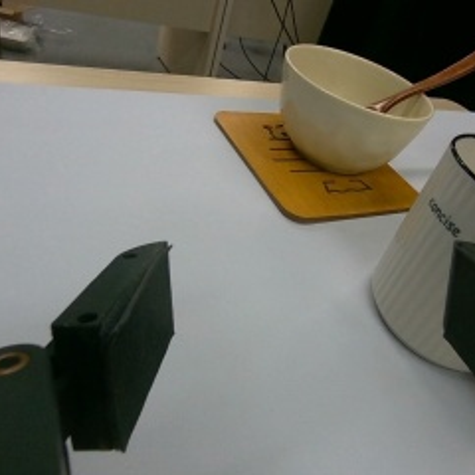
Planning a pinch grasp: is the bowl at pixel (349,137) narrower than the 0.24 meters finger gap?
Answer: yep
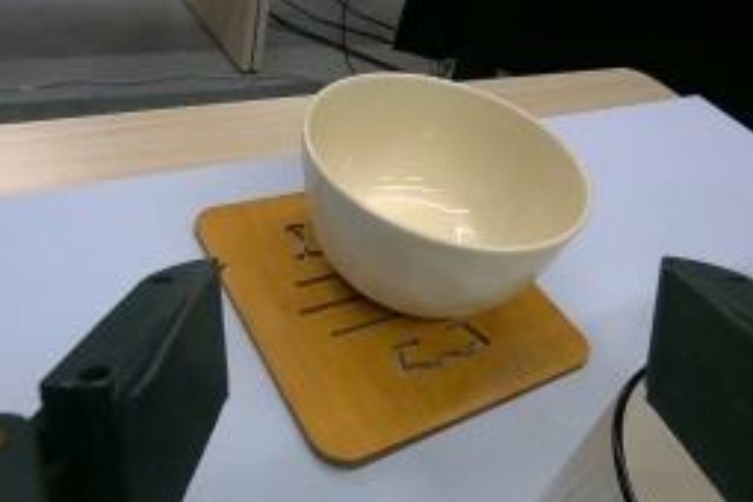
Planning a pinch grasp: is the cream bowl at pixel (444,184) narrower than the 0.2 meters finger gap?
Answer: yep
